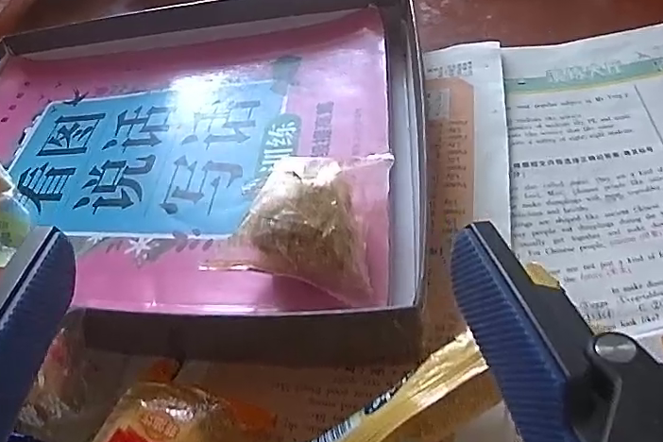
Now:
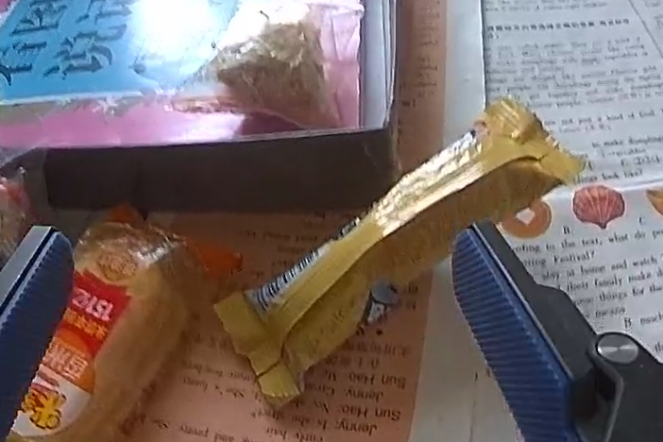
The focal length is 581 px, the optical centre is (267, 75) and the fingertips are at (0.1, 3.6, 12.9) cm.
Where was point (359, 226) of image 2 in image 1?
[390, 401]
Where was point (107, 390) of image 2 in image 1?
out of view
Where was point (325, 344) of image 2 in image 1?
out of view
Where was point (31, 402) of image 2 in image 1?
out of view
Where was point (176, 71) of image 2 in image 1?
[207, 215]
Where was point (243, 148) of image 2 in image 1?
[277, 321]
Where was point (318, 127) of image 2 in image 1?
[350, 300]
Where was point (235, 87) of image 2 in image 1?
[269, 253]
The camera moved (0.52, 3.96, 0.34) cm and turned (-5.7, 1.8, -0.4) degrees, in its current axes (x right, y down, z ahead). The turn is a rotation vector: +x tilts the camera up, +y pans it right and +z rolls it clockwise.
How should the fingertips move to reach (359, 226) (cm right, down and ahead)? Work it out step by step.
In image 1: (390, 401)
Lens distortion: too large to triangulate
Depth ≈ 15.5 cm
Right of the camera = (x - centre x) · depth / focal length = (359 - 267) · 15.5 / 581 = 2.5 cm
Down from the camera = (y - centre y) · depth / focal length = (226 - 75) · 15.5 / 581 = 4.0 cm
From the fingertips = (right, down, depth) - fingertips = (2.5, 4.0, 15.5) - (0.1, 3.6, 12.9) = (2.4, 0.4, 2.6) cm
Is that point where the fingertips would close? no
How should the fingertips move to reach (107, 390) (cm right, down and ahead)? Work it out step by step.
In image 1: out of view, so can't triangulate
Depth ≈ 14.4 cm
Right of the camera ≈ -4.6 cm
Down from the camera ≈ 9.0 cm
From the fingertips = (right, down, depth) - fingertips = (-4.6, 9.0, 14.4) - (0.1, 3.6, 12.9) = (-4.7, 5.4, 1.5) cm
Is that point where the fingertips would close? no
